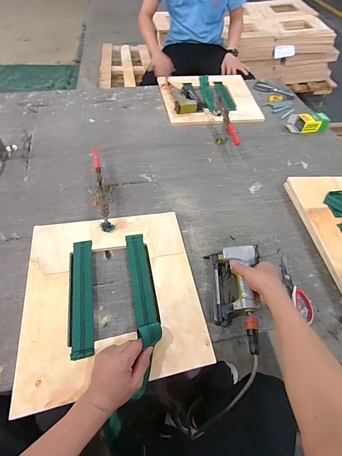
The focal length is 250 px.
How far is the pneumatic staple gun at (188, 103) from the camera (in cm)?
114.6
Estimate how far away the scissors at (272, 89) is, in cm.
126.7
